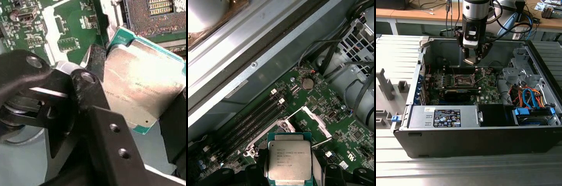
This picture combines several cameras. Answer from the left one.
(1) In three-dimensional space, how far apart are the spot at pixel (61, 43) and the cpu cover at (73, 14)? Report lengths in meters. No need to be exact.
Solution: 0.03 meters
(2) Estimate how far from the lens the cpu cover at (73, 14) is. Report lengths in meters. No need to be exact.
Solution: 0.25 meters
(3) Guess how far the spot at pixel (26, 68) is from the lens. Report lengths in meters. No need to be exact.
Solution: 0.10 meters
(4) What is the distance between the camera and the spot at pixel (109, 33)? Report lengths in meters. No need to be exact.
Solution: 0.24 meters
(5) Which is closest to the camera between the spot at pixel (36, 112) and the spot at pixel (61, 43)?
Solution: The spot at pixel (36, 112)
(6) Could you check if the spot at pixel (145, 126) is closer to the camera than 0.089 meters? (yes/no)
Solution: No
